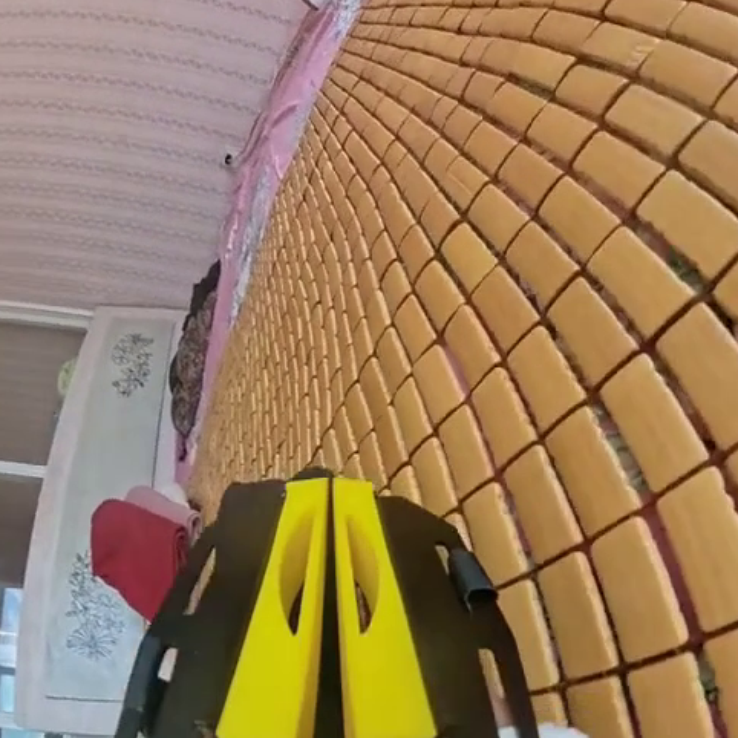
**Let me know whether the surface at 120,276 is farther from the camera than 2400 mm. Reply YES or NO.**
NO

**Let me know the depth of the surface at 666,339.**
103 mm

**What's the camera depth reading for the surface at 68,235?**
1579 mm

